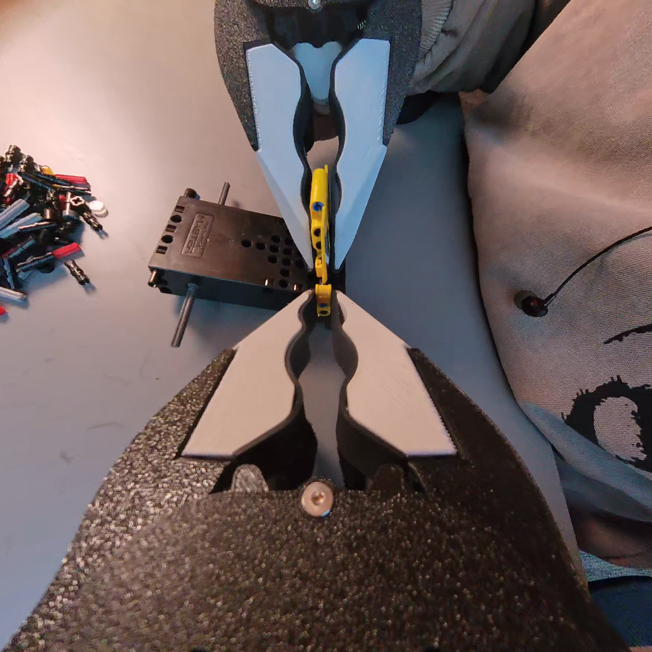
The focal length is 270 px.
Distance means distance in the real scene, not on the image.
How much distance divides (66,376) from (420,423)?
0.170 metres

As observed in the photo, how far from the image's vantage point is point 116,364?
14.6 centimetres

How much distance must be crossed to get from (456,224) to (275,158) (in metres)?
0.185

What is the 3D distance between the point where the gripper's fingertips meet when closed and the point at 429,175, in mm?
201

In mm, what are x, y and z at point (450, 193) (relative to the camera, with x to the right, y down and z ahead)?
(120, -128, 264)

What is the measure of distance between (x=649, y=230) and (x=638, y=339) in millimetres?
55

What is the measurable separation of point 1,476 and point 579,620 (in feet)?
0.649

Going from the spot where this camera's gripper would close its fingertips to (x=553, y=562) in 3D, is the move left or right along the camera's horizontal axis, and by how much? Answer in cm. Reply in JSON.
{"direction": "right", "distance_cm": 3.9}

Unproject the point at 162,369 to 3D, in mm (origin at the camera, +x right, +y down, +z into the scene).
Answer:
(-90, 24, 151)

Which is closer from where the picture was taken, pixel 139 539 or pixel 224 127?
pixel 139 539

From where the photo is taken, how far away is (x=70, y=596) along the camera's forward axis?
0.043m

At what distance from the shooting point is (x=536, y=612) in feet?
0.130

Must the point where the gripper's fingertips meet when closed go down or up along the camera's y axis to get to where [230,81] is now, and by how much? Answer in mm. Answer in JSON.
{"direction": "up", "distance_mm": 99}

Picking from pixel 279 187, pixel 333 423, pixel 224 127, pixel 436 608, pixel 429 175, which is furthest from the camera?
pixel 429 175

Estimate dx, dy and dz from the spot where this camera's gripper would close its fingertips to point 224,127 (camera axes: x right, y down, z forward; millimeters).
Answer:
(-84, -150, 74)

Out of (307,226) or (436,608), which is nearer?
(436,608)

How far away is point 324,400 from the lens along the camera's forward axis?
16.5cm

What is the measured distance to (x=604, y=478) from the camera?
171mm

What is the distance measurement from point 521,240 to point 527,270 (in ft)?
0.073

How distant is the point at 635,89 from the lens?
146 millimetres

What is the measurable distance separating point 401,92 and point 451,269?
138mm

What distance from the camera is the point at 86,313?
0.498 ft

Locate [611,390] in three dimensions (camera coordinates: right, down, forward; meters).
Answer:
(0.153, 0.035, 0.147)

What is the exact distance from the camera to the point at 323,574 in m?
0.043

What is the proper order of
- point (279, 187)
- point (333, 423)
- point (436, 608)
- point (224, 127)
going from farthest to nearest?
point (224, 127) > point (333, 423) > point (279, 187) > point (436, 608)

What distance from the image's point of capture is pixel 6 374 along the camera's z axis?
0.438 ft
